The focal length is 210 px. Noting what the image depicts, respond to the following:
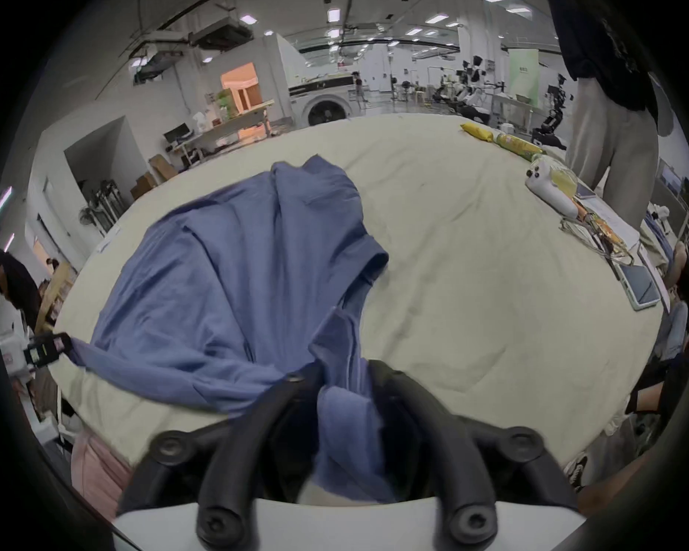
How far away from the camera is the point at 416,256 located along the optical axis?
0.199 m

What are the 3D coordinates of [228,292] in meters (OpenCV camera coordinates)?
(-0.123, 0.018, 0.202)

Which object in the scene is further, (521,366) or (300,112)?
(300,112)

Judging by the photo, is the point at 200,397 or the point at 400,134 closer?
the point at 200,397

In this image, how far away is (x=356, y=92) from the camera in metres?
1.374

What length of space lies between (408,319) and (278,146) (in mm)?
730

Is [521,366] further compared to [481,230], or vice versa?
[481,230]

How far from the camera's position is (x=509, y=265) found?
170 mm

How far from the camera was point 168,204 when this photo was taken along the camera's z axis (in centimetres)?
51.2

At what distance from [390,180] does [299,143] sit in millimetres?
442

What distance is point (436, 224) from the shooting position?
0.224 m

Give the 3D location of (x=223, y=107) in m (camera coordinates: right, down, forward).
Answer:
(-1.035, -1.413, 1.205)

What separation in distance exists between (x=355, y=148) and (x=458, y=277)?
0.412 m

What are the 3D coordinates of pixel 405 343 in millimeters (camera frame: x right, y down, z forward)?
(45, 51, 148)

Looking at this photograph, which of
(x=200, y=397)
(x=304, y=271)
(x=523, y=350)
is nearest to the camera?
(x=200, y=397)

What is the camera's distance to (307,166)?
1.188ft

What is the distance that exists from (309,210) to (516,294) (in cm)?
24.5

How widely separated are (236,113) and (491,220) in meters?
2.035

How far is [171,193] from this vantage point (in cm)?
61.0

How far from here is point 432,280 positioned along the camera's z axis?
0.586 ft

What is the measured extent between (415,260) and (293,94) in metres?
1.997

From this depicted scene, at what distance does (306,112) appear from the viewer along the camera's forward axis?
4.901 feet

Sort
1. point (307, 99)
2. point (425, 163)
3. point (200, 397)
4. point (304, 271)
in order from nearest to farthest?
1. point (200, 397)
2. point (304, 271)
3. point (425, 163)
4. point (307, 99)
